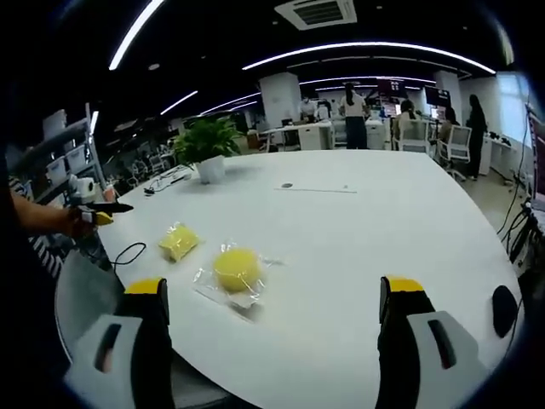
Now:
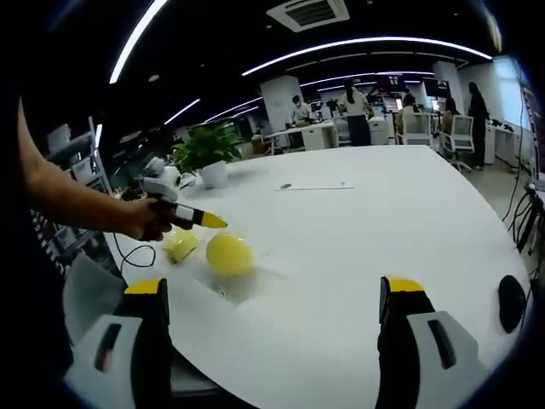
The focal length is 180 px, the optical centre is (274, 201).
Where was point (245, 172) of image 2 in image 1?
[242, 168]
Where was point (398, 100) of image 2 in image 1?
[398, 106]
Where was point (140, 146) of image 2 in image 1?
[134, 135]
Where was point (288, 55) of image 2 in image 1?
[290, 53]
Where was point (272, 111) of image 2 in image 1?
[269, 107]
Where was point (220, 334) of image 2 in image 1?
[228, 339]
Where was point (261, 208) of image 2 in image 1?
[262, 207]
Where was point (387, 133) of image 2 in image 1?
[383, 137]
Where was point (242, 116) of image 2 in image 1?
[238, 110]
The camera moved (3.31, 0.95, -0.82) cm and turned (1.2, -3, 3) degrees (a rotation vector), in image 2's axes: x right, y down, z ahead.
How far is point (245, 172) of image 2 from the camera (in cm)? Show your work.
In image 1: (242, 168)
Lens distortion: small
With the camera's turn undone = (242, 168) rotated by (-1.2, 3, -3) degrees = (250, 174)
Shift in x = 250 - 245 = 5 px, too small to triangulate
Depth by eye ≈ 104.5 cm
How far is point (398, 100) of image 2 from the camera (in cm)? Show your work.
In image 1: (398, 106)
Lens distortion: too large to triangulate
Depth by eye ≈ 219.2 cm
